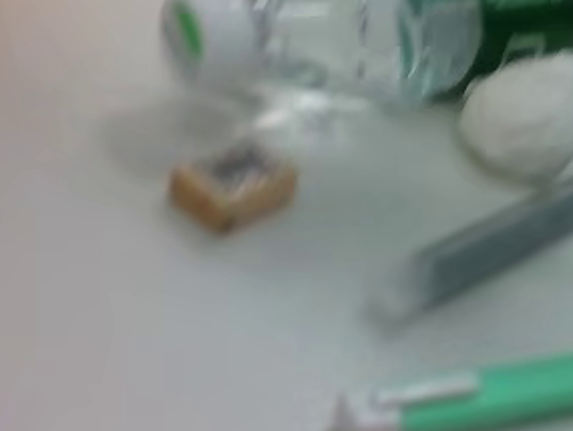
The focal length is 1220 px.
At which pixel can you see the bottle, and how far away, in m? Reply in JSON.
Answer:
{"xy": [403, 5], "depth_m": 0.389}

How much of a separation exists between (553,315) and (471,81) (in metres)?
0.096

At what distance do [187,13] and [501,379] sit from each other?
143mm

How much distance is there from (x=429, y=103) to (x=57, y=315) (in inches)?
6.69

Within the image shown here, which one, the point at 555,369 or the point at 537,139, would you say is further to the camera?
the point at 537,139

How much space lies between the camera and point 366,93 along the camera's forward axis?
0.405m

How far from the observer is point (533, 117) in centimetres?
38.7

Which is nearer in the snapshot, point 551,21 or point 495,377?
point 495,377

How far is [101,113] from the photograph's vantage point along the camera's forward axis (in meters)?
0.390

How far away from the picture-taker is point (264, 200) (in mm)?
360

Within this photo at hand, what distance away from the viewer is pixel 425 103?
0.433 meters

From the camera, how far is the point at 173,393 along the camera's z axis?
307 mm

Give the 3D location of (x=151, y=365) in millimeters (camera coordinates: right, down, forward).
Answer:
(-33, 37, 313)

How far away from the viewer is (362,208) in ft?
1.245

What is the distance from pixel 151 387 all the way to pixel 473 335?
9.3 cm

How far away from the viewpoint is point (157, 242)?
0.348m

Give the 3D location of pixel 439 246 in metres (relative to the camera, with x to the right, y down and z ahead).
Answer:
(0.044, 0.009, 0.351)

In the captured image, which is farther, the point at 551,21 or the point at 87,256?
the point at 551,21
